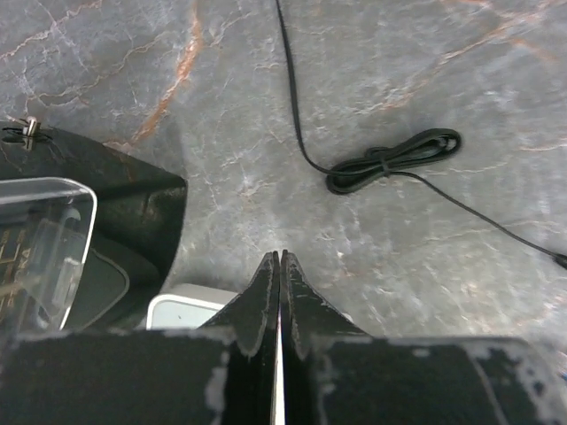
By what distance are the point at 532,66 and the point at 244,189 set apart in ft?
0.49

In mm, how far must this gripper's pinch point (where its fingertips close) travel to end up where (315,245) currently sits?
54

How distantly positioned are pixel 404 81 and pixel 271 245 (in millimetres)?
106

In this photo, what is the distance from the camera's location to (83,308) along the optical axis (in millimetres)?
162

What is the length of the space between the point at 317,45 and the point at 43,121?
15.9cm

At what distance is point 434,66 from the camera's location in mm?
183

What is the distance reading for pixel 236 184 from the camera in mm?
204

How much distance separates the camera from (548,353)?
0.609 feet

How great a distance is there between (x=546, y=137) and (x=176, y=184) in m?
0.18

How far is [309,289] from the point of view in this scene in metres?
0.10

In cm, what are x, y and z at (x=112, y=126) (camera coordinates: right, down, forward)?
(-9.5, -4.8, 21.2)

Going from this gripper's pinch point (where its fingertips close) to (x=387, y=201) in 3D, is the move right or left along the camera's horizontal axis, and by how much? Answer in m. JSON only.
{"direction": "right", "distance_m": 0.053}

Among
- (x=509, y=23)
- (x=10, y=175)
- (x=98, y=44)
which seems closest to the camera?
(x=10, y=175)

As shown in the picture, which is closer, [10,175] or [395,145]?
[10,175]

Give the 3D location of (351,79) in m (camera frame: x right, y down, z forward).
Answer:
(0.034, -0.066, 0.190)

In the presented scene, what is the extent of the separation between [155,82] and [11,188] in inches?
4.08

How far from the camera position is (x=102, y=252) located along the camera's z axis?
158mm

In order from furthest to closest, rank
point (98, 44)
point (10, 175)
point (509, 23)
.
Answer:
point (98, 44)
point (509, 23)
point (10, 175)

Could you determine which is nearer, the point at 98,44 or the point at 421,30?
the point at 421,30

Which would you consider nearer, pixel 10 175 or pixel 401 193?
pixel 10 175

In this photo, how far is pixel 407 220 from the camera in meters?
0.19

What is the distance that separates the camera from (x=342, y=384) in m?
0.03

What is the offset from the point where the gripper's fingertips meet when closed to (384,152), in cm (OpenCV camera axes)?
(4.8, -4.7, 3.2)

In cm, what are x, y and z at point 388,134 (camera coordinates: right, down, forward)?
(5.2, -3.9, 18.9)

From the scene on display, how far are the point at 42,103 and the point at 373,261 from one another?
0.668ft

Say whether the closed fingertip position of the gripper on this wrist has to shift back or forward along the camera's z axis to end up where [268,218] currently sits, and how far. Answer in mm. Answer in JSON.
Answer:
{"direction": "forward", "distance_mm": 53}

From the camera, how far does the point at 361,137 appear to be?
0.19 m
